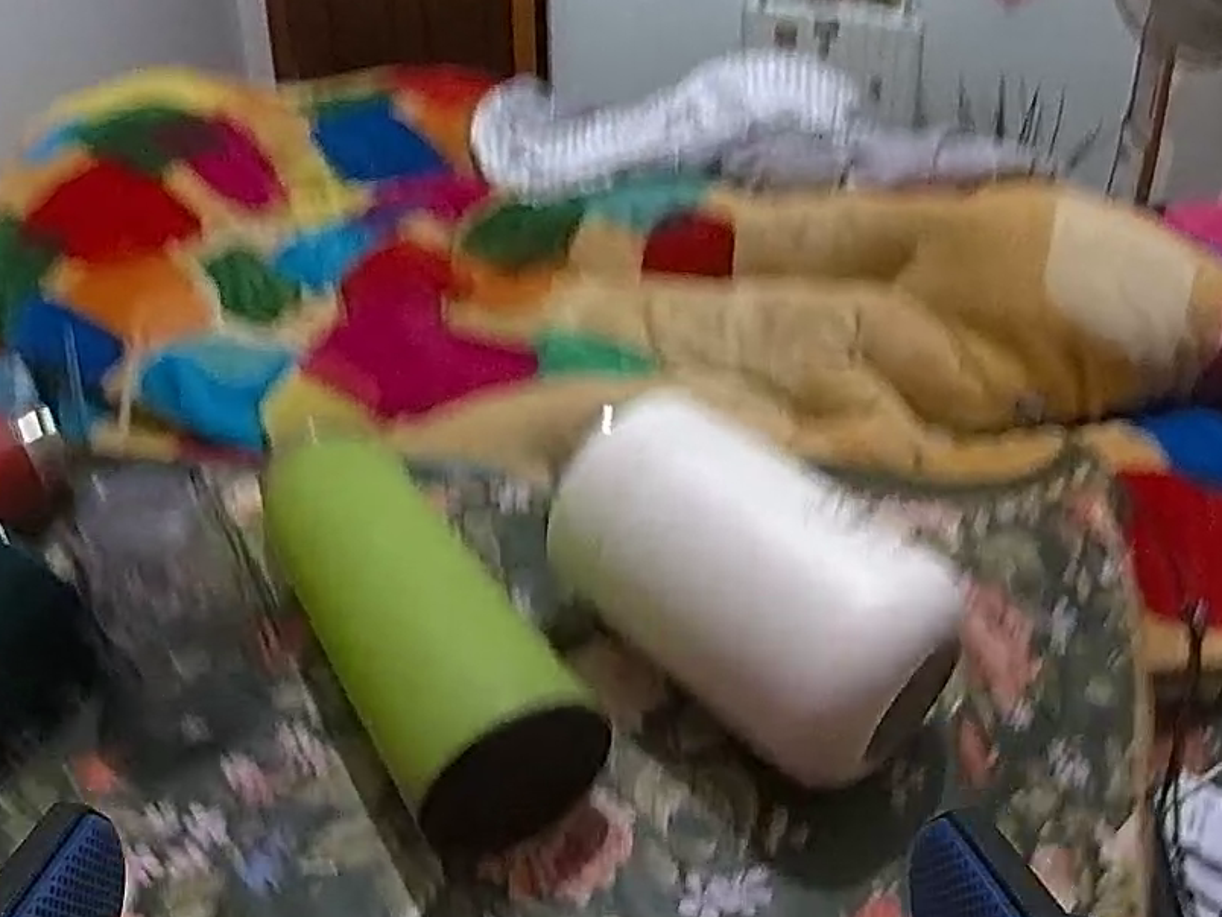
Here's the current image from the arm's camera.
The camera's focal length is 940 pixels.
- closer to camera (the green bottle vs the patchwork quilt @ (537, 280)): the green bottle
- the green bottle_width: 6.2 centimeters
